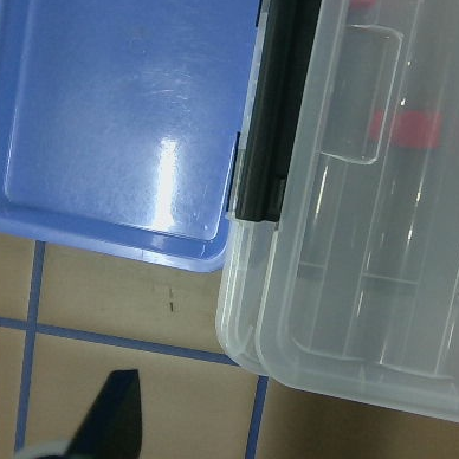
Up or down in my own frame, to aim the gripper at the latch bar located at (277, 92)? Up.
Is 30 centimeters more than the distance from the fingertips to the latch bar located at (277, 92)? Yes.
